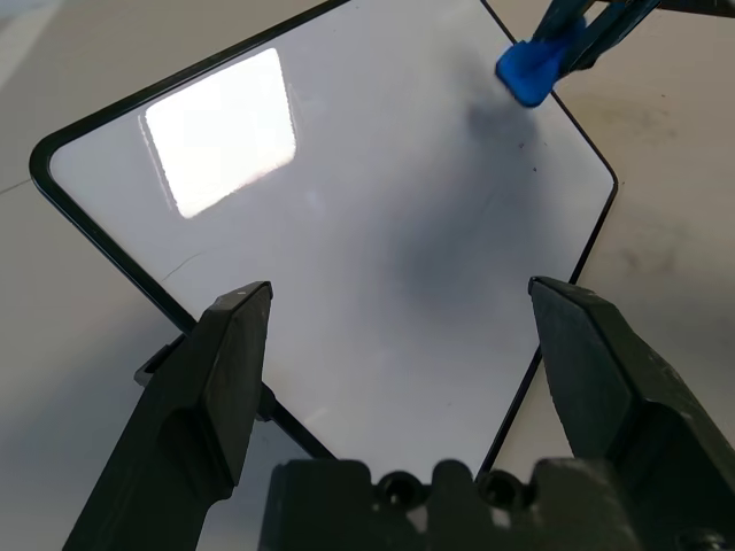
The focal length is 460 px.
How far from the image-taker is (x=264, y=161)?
7.47 inches

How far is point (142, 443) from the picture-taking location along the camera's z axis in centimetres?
6.9

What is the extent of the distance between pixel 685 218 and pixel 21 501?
0.396m

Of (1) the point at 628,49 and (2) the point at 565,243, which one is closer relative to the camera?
(2) the point at 565,243

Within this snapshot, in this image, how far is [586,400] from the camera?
0.297ft

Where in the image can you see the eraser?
(530, 71)

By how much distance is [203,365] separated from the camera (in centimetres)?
8.4

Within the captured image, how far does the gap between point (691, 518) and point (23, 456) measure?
0.820 feet

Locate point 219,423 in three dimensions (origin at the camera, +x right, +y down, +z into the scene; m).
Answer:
(-0.028, 0.027, 0.083)

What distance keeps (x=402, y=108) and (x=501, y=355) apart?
135 mm

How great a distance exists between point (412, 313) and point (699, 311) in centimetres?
16.6

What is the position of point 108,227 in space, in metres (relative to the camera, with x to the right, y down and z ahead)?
(-0.090, -0.017, 0.153)

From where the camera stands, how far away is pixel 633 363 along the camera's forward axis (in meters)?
0.080

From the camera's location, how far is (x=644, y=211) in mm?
303

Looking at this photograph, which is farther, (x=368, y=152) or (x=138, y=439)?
(x=368, y=152)

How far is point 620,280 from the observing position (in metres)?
0.264

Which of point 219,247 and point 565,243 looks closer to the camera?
point 219,247

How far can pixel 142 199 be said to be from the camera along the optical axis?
0.529ft
